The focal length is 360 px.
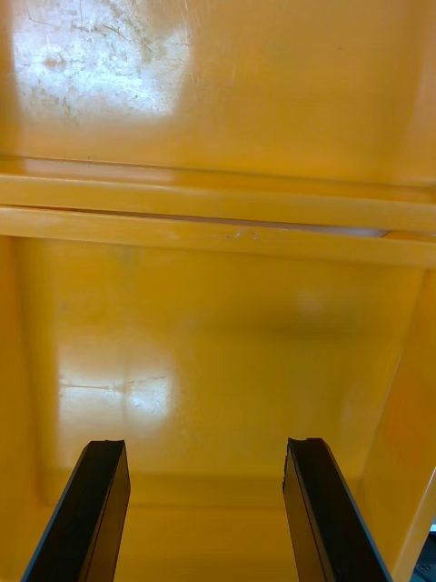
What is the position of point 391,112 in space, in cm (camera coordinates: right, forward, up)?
(11.7, 22.8, 10.9)

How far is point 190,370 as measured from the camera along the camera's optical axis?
0.288m

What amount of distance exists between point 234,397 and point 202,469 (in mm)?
84

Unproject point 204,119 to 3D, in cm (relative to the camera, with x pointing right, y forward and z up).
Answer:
(-0.3, 22.5, 10.3)

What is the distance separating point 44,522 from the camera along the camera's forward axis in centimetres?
32.1

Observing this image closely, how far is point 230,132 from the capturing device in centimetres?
22.8

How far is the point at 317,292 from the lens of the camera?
26.9 centimetres

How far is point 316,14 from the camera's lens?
208mm

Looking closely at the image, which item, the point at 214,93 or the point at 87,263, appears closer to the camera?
the point at 214,93

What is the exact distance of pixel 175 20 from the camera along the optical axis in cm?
20.6

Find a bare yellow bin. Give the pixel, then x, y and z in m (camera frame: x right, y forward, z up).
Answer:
(219, 346), at (0.008, 0.281, -0.050)

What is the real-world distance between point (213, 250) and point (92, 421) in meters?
0.203

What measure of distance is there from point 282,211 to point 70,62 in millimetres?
156

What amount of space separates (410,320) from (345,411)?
9.6cm

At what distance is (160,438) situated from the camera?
31.1 centimetres

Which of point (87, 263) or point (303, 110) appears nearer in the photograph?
point (303, 110)

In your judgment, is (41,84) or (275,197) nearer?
(275,197)

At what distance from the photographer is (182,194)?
0.178m
